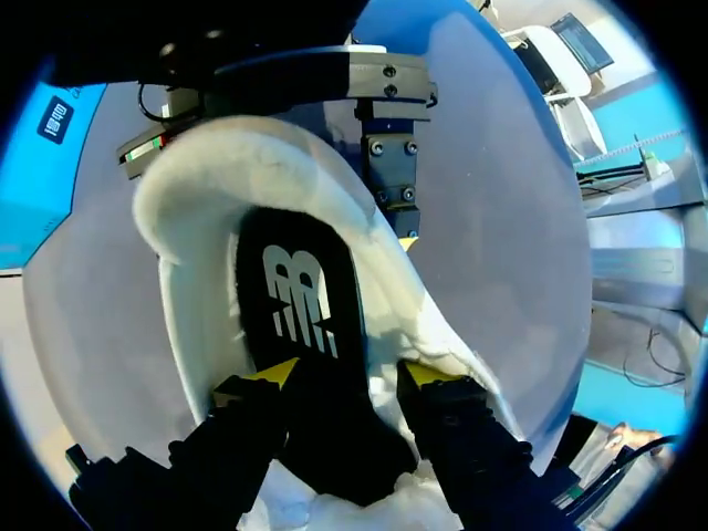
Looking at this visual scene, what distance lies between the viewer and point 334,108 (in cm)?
14.7

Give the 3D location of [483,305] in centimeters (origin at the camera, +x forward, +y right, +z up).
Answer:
(17.0, 10.8, -2.9)

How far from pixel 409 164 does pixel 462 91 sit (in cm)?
18.7

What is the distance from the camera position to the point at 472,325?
0.552 feet

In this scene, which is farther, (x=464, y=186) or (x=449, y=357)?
(x=464, y=186)

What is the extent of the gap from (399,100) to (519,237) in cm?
18.3

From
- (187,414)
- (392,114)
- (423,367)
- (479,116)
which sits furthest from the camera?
(479,116)

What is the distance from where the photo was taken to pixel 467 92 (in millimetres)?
166

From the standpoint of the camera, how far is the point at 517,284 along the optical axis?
0.176m

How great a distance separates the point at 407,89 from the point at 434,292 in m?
0.135

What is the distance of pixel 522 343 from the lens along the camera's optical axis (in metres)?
0.180

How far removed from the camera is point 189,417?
0.133 metres

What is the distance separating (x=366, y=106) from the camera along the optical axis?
2.50 inches

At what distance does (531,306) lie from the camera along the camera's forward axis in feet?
0.592

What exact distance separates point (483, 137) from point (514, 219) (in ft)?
0.271

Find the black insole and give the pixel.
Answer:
(293, 292)

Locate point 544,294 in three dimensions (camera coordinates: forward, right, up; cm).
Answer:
(18.4, 20.2, -2.5)

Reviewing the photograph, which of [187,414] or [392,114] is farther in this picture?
[187,414]
